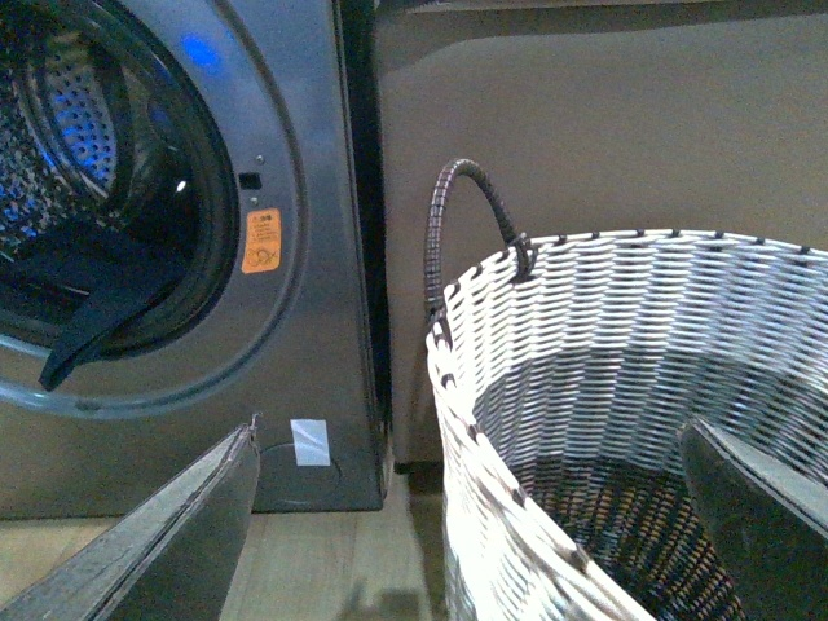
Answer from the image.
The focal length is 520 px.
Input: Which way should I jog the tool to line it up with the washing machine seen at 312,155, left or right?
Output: Left.
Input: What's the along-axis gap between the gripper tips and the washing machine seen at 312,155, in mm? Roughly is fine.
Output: 319 millimeters.
